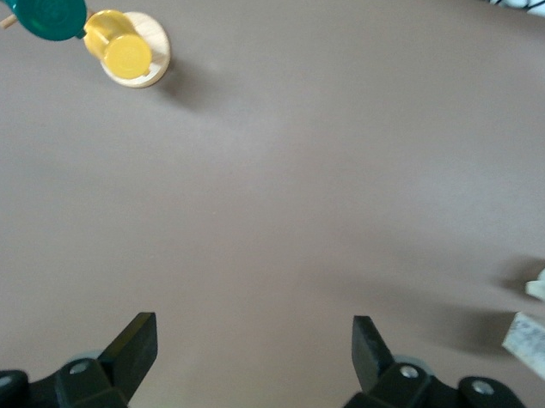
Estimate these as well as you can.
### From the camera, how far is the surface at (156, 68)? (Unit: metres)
0.601m from the camera.

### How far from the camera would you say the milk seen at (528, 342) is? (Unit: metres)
Around 0.559m.

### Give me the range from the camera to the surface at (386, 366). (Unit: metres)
Depth: 0.112m.

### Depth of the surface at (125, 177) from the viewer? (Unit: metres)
The camera is 0.640m from the surface at (125, 177).

